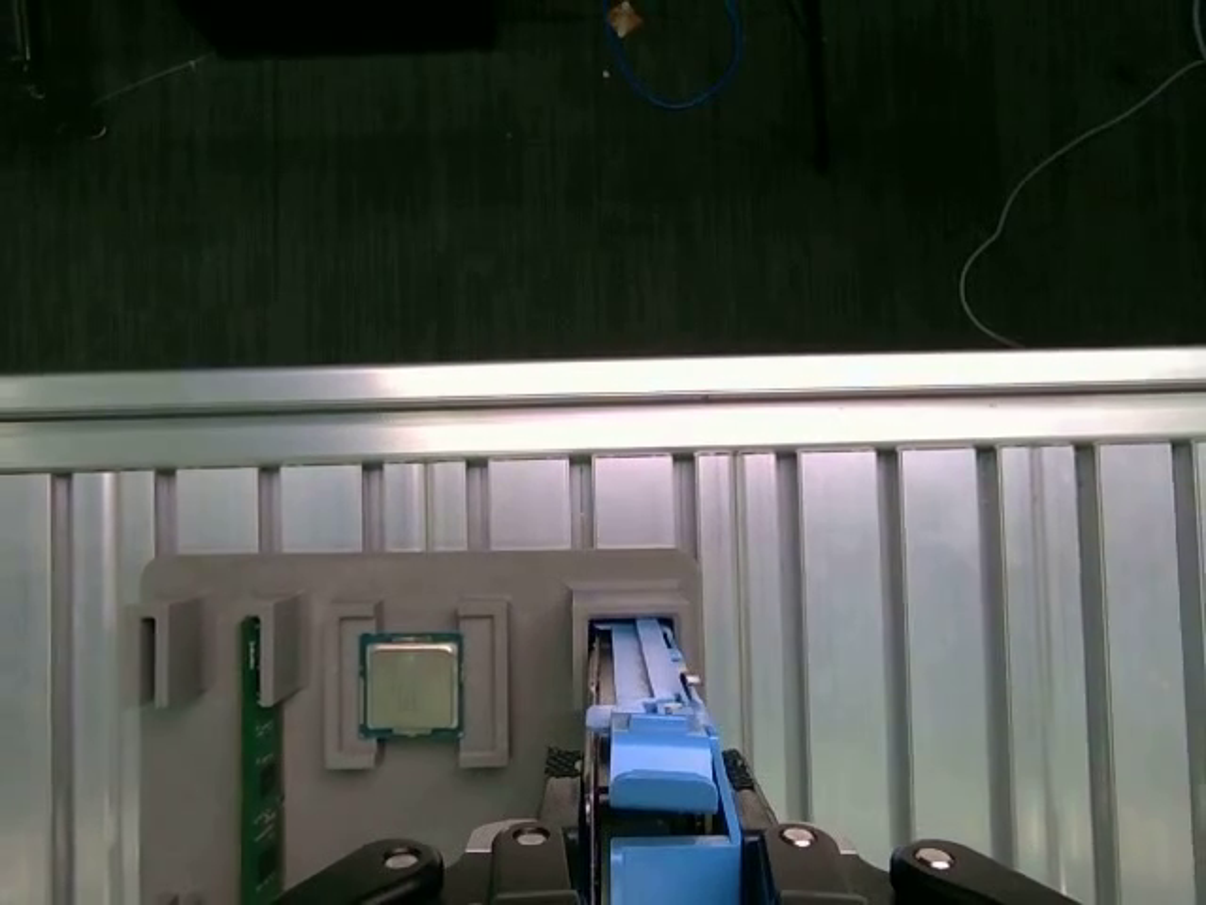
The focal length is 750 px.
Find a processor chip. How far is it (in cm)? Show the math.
Pixel: (411, 685)
Edges: (411, 634), (411, 738)
Apparent size = 738 - 634 = 104 px
Physical size ≈ 3.6 cm
Depth = focal length × physical size / apparent size = 750 × 3.6 / 104 = 26.0 cm
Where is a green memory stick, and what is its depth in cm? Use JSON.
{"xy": [260, 773], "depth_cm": 25.6}
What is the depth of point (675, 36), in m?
1.12
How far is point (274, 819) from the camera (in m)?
0.26
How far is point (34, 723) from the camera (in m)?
0.28
